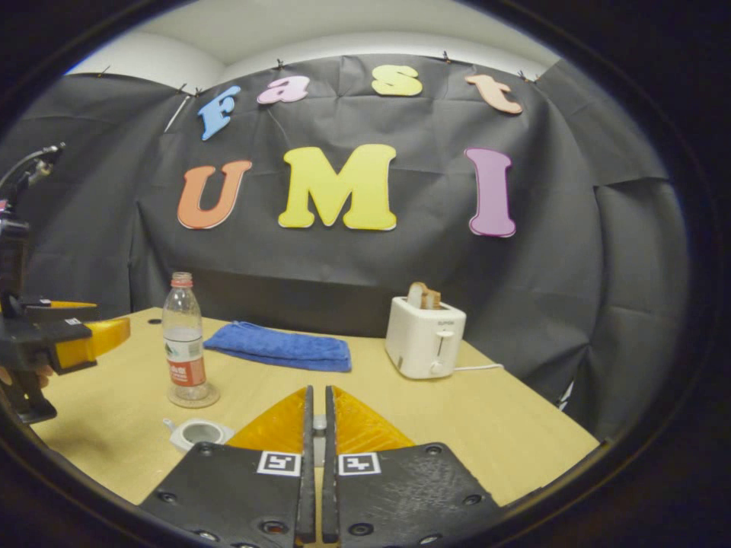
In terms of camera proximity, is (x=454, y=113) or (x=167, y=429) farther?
(x=454, y=113)

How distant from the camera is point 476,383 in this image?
1.385 ft

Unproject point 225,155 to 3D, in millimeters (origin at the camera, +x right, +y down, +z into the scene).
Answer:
(-509, -526, 718)

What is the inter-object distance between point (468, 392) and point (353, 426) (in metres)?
0.404

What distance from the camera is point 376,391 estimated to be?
1.316 ft

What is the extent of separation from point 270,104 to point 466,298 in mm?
1070

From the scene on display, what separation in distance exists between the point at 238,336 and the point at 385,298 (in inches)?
15.92

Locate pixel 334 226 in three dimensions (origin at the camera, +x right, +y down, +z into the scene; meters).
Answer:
(-0.084, -0.153, 0.673)

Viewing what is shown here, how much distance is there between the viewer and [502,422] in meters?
0.271

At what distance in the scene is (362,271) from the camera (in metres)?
0.662

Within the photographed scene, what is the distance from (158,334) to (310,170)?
71.6 centimetres

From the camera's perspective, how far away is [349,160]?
66.8cm

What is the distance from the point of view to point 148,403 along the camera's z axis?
20.5 cm

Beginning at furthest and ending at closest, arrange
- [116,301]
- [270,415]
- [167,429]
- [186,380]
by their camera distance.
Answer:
[116,301], [186,380], [167,429], [270,415]

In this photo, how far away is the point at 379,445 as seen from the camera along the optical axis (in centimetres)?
7.4

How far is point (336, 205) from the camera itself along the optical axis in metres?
0.673

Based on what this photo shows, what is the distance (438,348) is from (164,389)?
50.7 centimetres

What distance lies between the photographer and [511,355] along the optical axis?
0.594 m

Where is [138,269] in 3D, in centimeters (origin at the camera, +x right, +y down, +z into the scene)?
(-90.6, -2.7, 67.2)

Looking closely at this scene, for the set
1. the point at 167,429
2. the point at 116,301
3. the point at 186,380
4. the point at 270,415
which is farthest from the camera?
the point at 116,301

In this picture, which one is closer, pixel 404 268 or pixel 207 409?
pixel 207 409

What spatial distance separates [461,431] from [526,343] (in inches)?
17.97

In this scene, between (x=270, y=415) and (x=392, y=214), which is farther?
(x=392, y=214)
